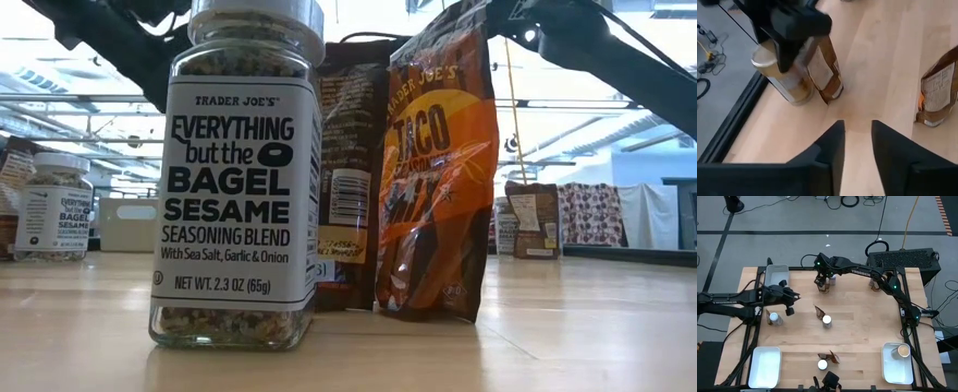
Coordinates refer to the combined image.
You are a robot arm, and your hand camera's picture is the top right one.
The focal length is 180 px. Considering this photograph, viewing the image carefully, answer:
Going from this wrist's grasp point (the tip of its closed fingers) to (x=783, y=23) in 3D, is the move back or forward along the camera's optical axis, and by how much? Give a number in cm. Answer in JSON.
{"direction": "forward", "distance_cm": 5.6}

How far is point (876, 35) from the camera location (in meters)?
0.37

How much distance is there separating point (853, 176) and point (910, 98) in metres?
0.15

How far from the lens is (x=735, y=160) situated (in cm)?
31.4

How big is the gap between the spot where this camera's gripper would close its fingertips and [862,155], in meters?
0.16

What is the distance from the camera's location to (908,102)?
269mm

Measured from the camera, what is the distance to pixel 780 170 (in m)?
0.04

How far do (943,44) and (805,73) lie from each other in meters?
0.25

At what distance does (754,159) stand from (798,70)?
0.549ft

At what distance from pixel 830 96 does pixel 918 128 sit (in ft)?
0.48

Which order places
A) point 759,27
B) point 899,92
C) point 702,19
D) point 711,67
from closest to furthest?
point 759,27
point 899,92
point 711,67
point 702,19

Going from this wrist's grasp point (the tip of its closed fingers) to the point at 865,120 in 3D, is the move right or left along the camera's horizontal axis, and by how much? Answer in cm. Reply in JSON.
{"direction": "right", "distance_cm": 4.1}

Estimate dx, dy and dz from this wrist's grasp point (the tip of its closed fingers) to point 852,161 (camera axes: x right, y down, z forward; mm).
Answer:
(17, 71, 140)

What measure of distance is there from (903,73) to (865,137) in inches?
5.29

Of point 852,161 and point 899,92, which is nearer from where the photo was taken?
point 852,161

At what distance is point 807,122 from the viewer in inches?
12.17

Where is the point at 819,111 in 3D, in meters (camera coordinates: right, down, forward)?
(-0.014, 0.024, 0.314)

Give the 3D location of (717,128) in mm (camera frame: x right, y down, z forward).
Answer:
(-953, 262, 1589)

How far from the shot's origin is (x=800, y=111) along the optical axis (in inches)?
12.86

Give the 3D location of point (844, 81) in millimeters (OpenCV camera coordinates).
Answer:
(33, -30, 332)

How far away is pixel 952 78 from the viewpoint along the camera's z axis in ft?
0.58

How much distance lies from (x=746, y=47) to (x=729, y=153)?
211.3 cm

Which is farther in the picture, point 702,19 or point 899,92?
point 702,19

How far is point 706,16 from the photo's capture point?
9.988 ft

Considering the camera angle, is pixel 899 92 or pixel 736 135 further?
pixel 736 135

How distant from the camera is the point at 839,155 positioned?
2.97 inches

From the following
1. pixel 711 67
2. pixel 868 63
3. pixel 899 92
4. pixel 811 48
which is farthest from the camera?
pixel 711 67
